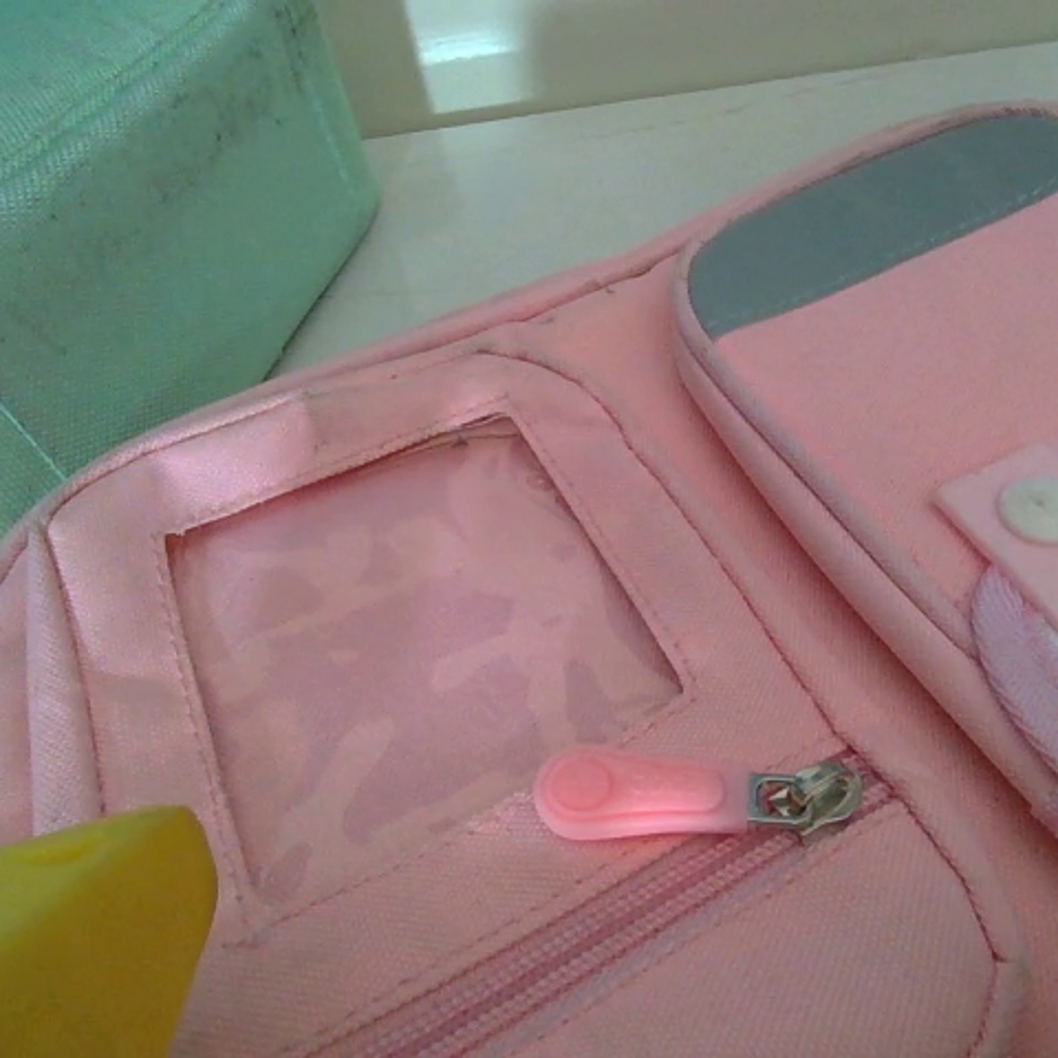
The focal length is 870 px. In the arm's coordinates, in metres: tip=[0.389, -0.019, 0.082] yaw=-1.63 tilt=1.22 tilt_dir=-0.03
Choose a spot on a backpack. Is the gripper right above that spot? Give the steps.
Backpack: pixel (891, 375)
Where the gripper would land: (661, 924)
Gap right in the image ≈ 0.048 m
Gap up in the image ≈ 0.100 m
Image right, in the arm's axes = (cos(yaw), sin(yaw)) = (cos(-1.63), sin(-1.63)) = (-0.059, -0.998)
Image up, in the arm's axes = (-sin(yaw), cos(yaw)) = (0.998, -0.059)
Move = gap right × image right + gap up × image up = 0.048 × (-0.059, -0.998) + 0.100 × (0.998, -0.059) = (0.097, -0.054) m
Goal = tip + move = (0.389, -0.019) + (0.097, -0.054) = (0.486, -0.073) m
Length of the move = √(0.097² + (-0.054)²) = 0.111 m
Lined up (within 0.02 m)? 0.111 ≥ 0.02, so no
